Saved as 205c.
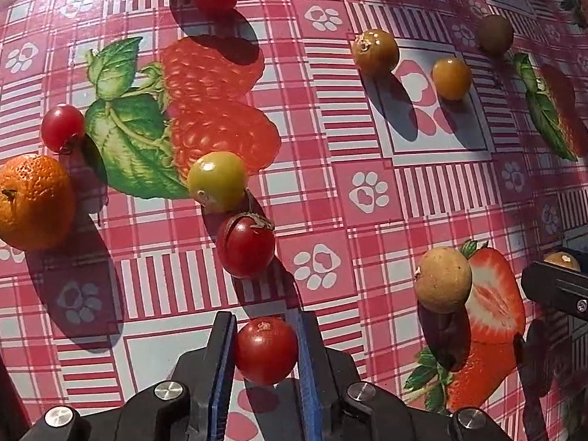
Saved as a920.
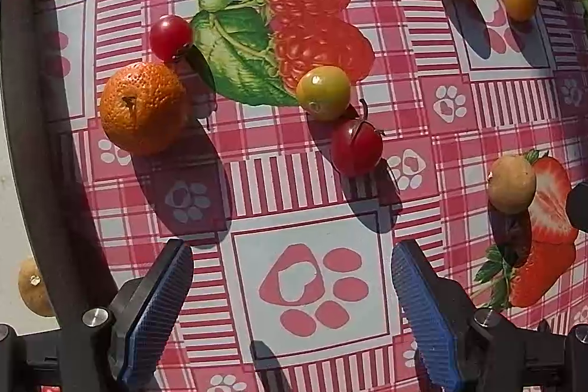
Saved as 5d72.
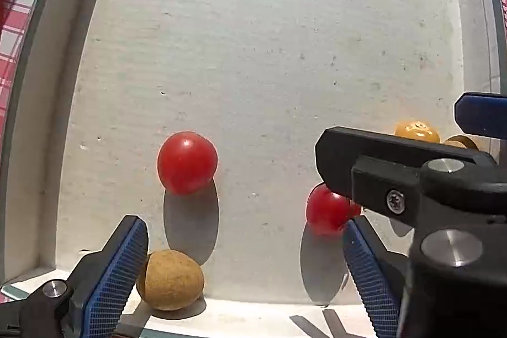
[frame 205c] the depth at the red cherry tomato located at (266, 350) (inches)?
4.0 inches.
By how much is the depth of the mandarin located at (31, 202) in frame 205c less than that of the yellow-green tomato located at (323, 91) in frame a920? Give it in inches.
1.5 inches.
